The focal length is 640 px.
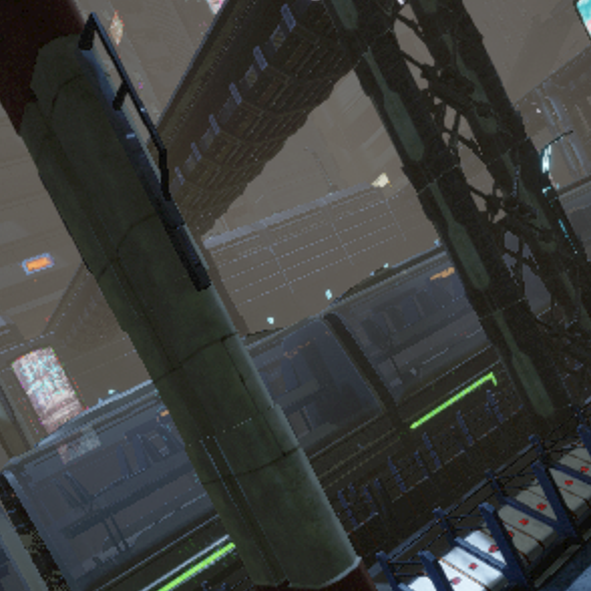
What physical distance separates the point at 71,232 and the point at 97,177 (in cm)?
162

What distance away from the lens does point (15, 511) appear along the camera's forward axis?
11.1 metres

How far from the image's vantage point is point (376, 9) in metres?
14.4

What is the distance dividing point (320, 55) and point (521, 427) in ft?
32.2

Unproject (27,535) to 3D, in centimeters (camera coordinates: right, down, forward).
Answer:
(-512, 454, 1115)

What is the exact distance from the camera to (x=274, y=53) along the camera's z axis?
659 inches

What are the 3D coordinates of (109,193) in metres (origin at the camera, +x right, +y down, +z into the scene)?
(-2.49, -1.28, 8.72)

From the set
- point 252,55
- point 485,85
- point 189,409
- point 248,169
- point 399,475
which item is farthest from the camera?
point 248,169

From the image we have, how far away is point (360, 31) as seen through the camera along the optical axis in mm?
14729

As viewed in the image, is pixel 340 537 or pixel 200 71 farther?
pixel 200 71

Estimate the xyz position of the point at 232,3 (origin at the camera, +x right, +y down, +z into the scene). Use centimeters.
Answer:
(-161, -655, 1653)

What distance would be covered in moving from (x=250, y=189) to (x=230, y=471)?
182 feet

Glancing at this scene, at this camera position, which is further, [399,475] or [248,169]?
[248,169]

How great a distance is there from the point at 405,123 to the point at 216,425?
8.41m

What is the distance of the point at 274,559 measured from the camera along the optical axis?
905cm

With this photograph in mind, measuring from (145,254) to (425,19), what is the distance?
10.9 metres

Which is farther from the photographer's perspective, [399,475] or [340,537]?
[399,475]

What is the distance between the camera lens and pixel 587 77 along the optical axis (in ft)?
138

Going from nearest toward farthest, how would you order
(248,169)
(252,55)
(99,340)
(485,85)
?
(485,85) → (252,55) → (248,169) → (99,340)

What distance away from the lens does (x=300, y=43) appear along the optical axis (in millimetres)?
16503

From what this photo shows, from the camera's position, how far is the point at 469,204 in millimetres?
14107

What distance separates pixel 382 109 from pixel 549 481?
8.91 metres

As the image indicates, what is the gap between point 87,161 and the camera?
8879 mm
